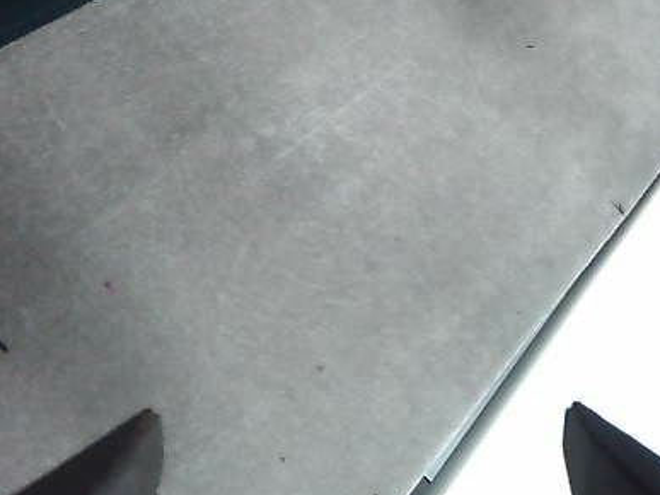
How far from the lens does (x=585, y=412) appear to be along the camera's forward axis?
11.6 centimetres

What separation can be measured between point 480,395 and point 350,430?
0.067 meters

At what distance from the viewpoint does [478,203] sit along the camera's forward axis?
1.283ft

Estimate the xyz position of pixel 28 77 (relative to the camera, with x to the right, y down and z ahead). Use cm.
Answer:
(-12.3, -6.9, 32.3)

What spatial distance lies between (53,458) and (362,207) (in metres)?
0.169

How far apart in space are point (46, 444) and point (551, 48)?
1.128 ft

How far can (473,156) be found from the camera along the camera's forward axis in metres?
0.401

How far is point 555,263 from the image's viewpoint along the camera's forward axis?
1.301 ft

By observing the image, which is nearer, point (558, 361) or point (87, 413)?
point (87, 413)

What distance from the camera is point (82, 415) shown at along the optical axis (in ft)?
0.942

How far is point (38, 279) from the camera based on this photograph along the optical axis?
298mm

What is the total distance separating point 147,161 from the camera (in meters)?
0.331

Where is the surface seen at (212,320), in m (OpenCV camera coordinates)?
(-0.048, 0.030, 0.318)

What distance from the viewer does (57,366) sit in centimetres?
29.0

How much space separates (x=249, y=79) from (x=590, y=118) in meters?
0.206

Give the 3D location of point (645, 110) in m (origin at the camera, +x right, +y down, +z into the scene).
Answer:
(0.193, -0.084, 0.466)

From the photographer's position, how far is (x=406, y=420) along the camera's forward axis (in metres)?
0.335

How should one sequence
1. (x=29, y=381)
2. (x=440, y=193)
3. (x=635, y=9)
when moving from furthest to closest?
(x=635, y=9) → (x=440, y=193) → (x=29, y=381)

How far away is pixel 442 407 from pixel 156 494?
0.238 meters

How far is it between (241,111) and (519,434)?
0.196 meters

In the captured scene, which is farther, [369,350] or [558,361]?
[558,361]

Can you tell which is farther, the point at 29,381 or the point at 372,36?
the point at 372,36

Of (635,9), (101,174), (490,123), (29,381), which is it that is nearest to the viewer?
(29,381)
